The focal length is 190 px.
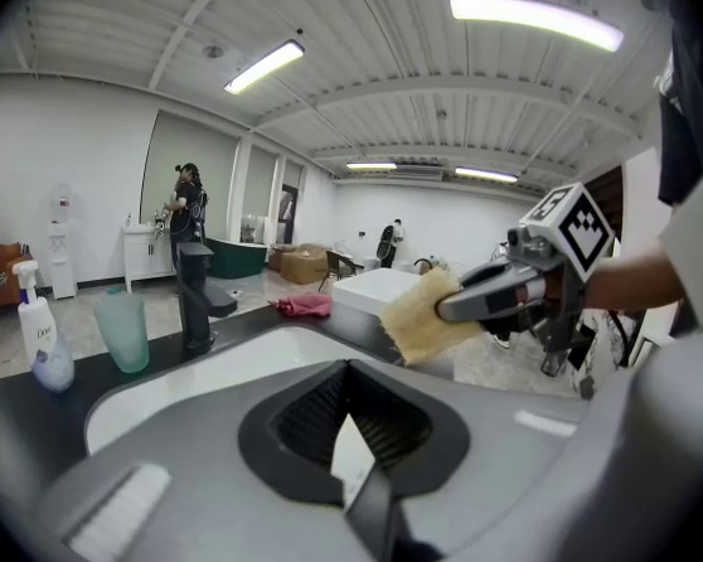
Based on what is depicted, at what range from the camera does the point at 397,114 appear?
221.2cm

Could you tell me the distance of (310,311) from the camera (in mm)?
487

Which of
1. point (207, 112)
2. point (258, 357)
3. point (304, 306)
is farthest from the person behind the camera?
point (207, 112)

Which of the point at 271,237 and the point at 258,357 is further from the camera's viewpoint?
the point at 271,237

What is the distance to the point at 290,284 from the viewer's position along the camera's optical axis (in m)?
3.06

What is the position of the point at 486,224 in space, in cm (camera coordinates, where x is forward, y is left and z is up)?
(362.4, -299.2, 119.9)

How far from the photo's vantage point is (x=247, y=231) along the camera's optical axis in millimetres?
3441

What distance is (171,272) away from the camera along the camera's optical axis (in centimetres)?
202.6

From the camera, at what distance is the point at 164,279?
2.12 m

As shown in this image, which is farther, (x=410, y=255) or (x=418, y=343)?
(x=410, y=255)

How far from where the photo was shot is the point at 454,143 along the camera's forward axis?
8.699 ft

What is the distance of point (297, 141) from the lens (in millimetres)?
3402

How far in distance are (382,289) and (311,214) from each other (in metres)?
3.63

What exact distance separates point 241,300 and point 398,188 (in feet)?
13.54

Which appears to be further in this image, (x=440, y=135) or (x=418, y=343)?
(x=440, y=135)

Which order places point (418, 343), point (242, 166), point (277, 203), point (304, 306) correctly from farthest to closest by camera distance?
1. point (277, 203)
2. point (242, 166)
3. point (304, 306)
4. point (418, 343)

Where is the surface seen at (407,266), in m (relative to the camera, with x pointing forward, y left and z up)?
(4.355, -1.308, 0.332)

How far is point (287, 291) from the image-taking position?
270.7 cm

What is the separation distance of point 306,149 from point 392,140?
1928 mm

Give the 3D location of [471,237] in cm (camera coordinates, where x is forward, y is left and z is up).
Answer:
(379.0, -266.9, 93.5)

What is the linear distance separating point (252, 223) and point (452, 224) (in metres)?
4.32

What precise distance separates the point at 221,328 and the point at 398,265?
172.16 inches

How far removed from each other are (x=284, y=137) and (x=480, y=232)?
4.61 metres
